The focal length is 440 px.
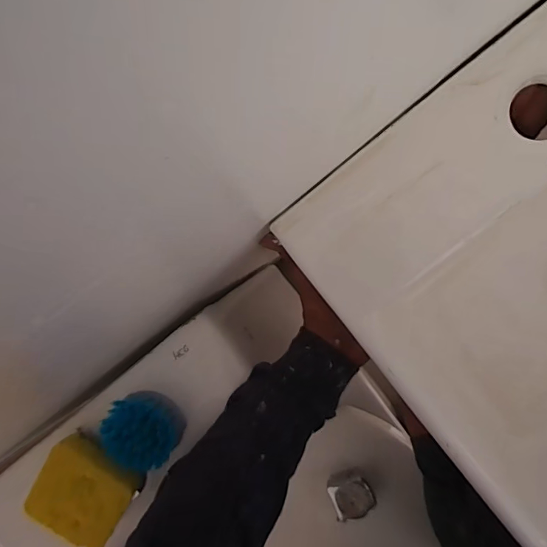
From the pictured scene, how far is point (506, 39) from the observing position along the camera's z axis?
0.256 m

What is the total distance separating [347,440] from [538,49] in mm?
661

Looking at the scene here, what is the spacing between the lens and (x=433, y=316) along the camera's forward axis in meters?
0.346

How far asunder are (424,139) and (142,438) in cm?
31.8

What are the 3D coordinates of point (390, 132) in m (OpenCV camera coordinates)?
(0.073, -0.088, 0.272)

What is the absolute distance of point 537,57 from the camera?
0.252 metres

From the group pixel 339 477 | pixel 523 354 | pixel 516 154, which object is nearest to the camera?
pixel 516 154

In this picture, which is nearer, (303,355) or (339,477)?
(303,355)

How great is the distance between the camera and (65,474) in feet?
1.266

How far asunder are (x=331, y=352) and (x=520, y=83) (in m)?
0.236

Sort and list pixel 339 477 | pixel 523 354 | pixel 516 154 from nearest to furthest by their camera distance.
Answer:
pixel 516 154 < pixel 523 354 < pixel 339 477

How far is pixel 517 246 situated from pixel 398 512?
583mm

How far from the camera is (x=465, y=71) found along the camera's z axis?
0.260m

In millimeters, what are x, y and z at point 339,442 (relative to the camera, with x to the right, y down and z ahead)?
(114, 292, 764)

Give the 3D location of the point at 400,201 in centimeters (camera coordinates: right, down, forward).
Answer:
(8.0, -4.5, 27.6)

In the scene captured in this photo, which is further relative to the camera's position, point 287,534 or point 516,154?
point 287,534

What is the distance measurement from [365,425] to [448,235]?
0.565m

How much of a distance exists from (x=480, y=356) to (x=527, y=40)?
0.224 meters

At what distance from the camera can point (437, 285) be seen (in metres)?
0.344

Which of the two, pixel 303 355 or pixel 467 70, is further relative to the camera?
pixel 303 355

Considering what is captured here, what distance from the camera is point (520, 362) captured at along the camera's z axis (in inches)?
13.42

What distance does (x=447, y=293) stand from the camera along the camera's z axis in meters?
0.345

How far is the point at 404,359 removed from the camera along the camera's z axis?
0.341 m
